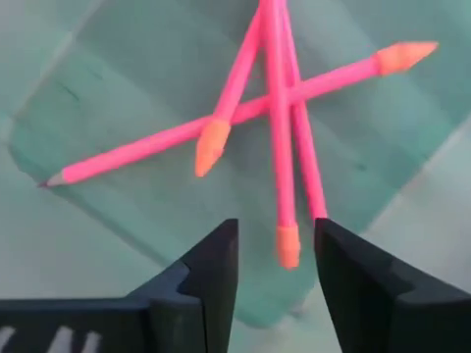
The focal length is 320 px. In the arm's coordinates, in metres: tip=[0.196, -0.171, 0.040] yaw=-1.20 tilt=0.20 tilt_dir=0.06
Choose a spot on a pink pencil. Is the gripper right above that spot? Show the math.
Pink pencil: at (315, 192)
Where the gripper would land: (264, 196)
Offset right in the image ~ 0.024 m
Offset up in the image ~ 0.002 m
Image right, in the arm's axes = (cos(yaw), sin(yaw)) = (cos(-1.20), sin(-1.20)) = (0.362, -0.932)
Image up, in the arm's axes = (-sin(yaw), cos(yaw)) = (0.932, 0.362)
Move = offset right * image right + offset up * image up = 0.024 * (0.362, -0.932) + 0.002 * (0.932, 0.362) = (0.011, -0.022) m
Goal = tip + move = (0.196, -0.171) + (0.011, -0.022) = (0.207, -0.193) m
Distance to move = sqrt(0.011**2 + (-0.022)**2) = 0.025 m
Lined up (within 0.02 m)? 0.025 >= 0.02, so no
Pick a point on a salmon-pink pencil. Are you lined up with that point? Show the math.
Salmon-pink pencil: at (397, 57)
Where the gripper would land: (264, 196)
Offset right in the image ~ 0.058 m
Offset up in the image ~ 0.066 m
Image right, in the arm's axes = (cos(yaw), sin(yaw)) = (cos(-1.20), sin(-1.20)) = (0.362, -0.932)
Image up, in the arm's axes = (-sin(yaw), cos(yaw)) = (0.932, 0.362)
Move = offset right * image right + offset up * image up = 0.058 * (0.362, -0.932) + 0.066 * (0.932, 0.362) = (0.083, -0.030) m
Goal = tip + move = (0.196, -0.171) + (0.083, -0.030) = (0.279, -0.201) m
Distance to move = sqrt(0.083**2 + (-0.030)**2) = 0.088 m
Lined up (within 0.02 m)? 0.088 >= 0.02, so no
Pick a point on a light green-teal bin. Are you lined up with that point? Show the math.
Light green-teal bin: at (66, 76)
Where the gripper would land: (264, 196)
Offset right in the image ~ -0.092 m
Offset up in the image ~ 0.057 m
Image right, in the arm's axes = (cos(yaw), sin(yaw)) = (cos(-1.20), sin(-1.20)) = (0.362, -0.932)
Image up, in the arm's axes = (-sin(yaw), cos(yaw)) = (0.932, 0.362)
Move = offset right * image right + offset up * image up = -0.092 * (0.362, -0.932) + 0.057 * (0.932, 0.362) = (0.020, 0.106) m
Goal = tip + move = (0.196, -0.171) + (0.020, 0.106) = (0.216, -0.065) m
Distance to move = sqrt(0.020**2 + 0.106**2) = 0.108 m
Lined up (within 0.02 m)? 0.108 >= 0.02, so no
